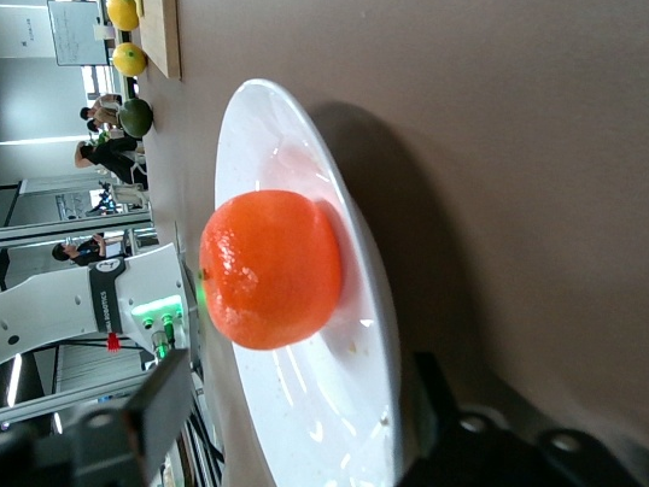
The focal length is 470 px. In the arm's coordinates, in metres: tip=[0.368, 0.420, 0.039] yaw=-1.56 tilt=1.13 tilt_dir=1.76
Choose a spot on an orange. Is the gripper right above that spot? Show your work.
Orange: at (270, 260)
Going straight down, the gripper lands at: (401, 339)
Gap right in the picture ≈ -0.036 m
Gap up in the picture ≈ 0.026 m
Picture right, in the arm's axes = (cos(yaw), sin(yaw)) = (cos(-1.56), sin(-1.56)) = (0.011, -1.000)
Picture up, in the arm's axes = (-sin(yaw), cos(yaw)) = (1.000, 0.011)
Move = gap right × picture right + gap up × picture up = -0.036 × (0.011, -1.000) + 0.026 × (1.000, 0.011) = (0.026, 0.036) m
New position = tip + move = (0.368, 0.420) + (0.026, 0.036) = (0.394, 0.456) m
Length of the move = √(0.026² + 0.036²) = 0.044 m
Lined up (within 0.02 m)? 0.044 ≥ 0.02, so no
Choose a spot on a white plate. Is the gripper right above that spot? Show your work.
White plate: at (321, 393)
Going straight down, the gripper lands at: (401, 339)
Gap right in the picture ≈ -0.058 m
Gap up in the picture ≈ -0.063 m
Picture right, in the arm's axes = (cos(yaw), sin(yaw)) = (cos(-1.56), sin(-1.56)) = (0.011, -1.000)
Picture up, in the arm's axes = (-sin(yaw), cos(yaw)) = (1.000, 0.011)
Move = gap right × picture right + gap up × picture up = -0.058 × (0.011, -1.000) + (-0.063) × (1.000, 0.011) = (-0.064, 0.057) m
New position = tip + move = (0.368, 0.420) + (-0.064, 0.057) = (0.304, 0.477) m
Length of the move = √((-0.064)² + 0.057²) = 0.086 m
Lined up (within 0.02 m)? 0.086 ≥ 0.02, so no
